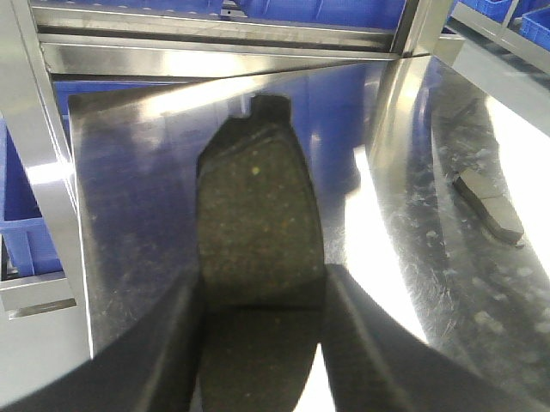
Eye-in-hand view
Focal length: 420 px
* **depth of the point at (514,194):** 19.6 inches
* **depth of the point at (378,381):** 3.0 inches
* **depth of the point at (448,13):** 28.2 inches
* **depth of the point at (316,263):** 4.4 inches
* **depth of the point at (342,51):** 29.0 inches
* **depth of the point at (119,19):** 22.7 inches
